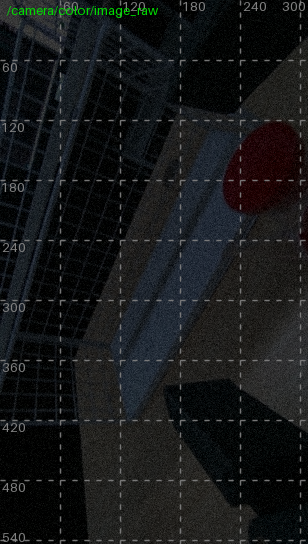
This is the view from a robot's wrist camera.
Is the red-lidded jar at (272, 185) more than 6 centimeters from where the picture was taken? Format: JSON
{"value": true}

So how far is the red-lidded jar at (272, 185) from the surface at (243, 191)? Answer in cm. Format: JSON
{"value_cm": 1.7}

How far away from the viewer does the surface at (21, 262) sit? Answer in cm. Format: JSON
{"value_cm": 23.3}

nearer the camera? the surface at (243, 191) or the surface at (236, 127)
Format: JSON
{"value": "surface at (243, 191)"}

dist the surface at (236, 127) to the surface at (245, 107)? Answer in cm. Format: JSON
{"value_cm": 7.8}

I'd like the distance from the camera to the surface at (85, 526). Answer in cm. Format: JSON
{"value_cm": 103.4}

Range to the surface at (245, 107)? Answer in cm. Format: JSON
{"value_cm": 34.7}

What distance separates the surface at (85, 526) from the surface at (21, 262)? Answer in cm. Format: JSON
{"value_cm": 125.6}

